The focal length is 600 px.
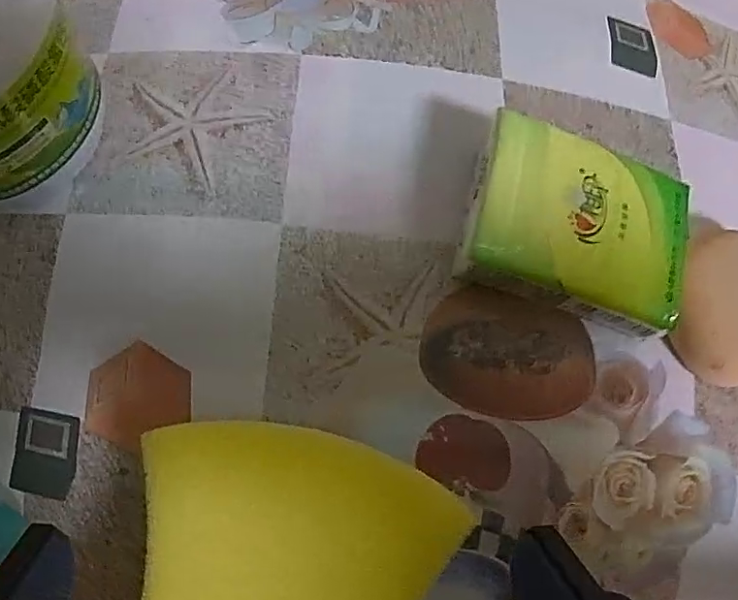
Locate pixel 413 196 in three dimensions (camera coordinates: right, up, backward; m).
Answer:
(0.013, 0.031, -0.173)

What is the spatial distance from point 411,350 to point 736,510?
0.403 feet

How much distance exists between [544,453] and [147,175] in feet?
0.461

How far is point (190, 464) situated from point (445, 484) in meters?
0.069

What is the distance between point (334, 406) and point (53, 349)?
8.1cm

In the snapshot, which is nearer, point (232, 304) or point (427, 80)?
point (232, 304)

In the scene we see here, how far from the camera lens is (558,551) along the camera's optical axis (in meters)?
0.098

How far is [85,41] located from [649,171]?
18.7 cm

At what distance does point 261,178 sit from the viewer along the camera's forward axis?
170mm

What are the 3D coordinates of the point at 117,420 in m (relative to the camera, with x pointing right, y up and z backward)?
(-0.068, -0.032, -0.148)

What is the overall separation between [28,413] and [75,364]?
20 mm

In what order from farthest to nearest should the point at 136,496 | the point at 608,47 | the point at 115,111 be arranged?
1. the point at 608,47
2. the point at 115,111
3. the point at 136,496

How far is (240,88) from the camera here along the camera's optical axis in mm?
177

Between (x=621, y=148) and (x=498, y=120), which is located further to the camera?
(x=621, y=148)

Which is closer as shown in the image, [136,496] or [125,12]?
[136,496]

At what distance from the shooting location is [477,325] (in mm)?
165

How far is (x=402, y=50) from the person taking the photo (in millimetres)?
186

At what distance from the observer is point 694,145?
0.626 ft

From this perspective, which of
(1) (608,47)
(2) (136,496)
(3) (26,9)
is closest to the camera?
(3) (26,9)

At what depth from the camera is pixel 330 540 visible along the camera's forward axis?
0.118 meters

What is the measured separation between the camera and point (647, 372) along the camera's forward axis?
0.550 ft

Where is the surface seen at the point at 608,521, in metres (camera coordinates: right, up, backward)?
(0.072, -0.062, -0.155)

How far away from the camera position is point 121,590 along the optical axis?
5.37 inches
